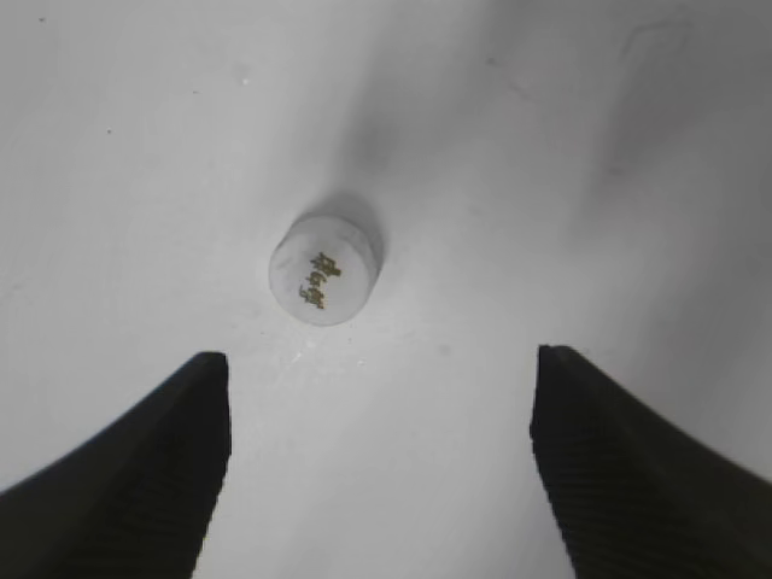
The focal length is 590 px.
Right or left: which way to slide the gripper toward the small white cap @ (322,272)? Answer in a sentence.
In this image, the small white cap @ (322,272) sits on the gripper's left.
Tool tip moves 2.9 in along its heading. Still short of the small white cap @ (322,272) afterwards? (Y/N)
N
